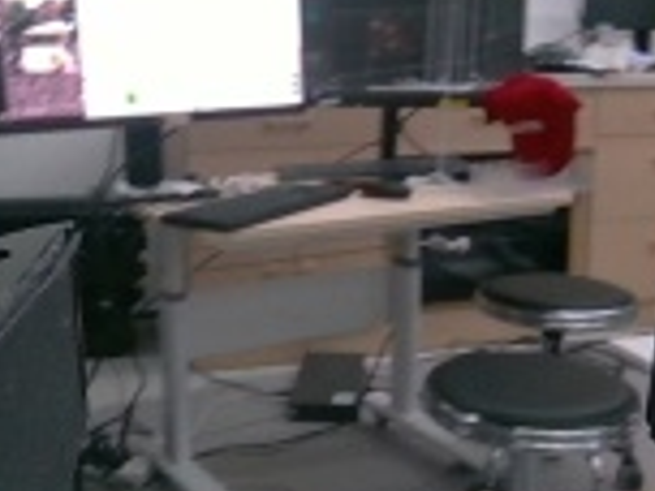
The z-distance from the camera to the spot at column 389, row 221 is 1.63 m.
Looking through the camera, the spot at column 96, row 273 is about 2.73 m away.
The spot at column 596, row 316 and the spot at column 187, row 157 differ in depth, and the closer of them is the spot at column 596, row 316.
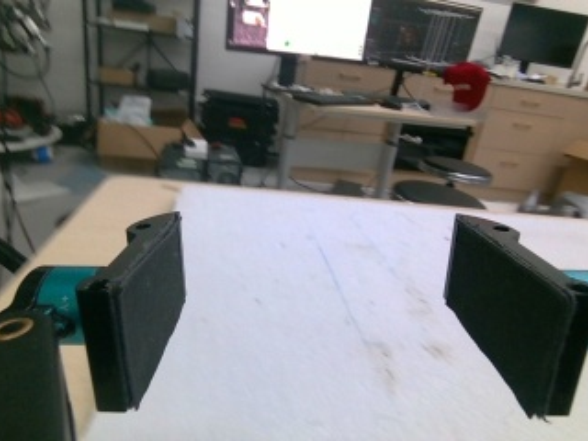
The z-distance from the camera to the spot at column 329, row 149 is 2.05 m.
Looking through the camera, the spot at column 587, row 50 is about 3.20 m away.
The spot at column 57, row 197 and the spot at column 568, row 204 differ in depth, and the closer of them is the spot at column 57, row 197.
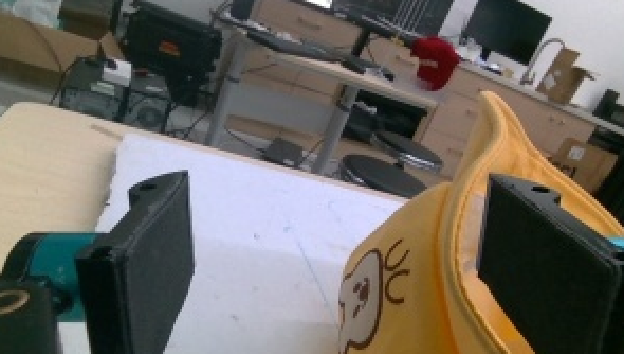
The z-distance from the camera to the spot at column 409, row 346 is 0.15 m.
Looking through the camera, the spot at column 1, row 149 is about 0.32 m away.
The spot at column 390, row 138 and the spot at column 235, row 124 differ in depth, and the closer of them is the spot at column 390, row 138.
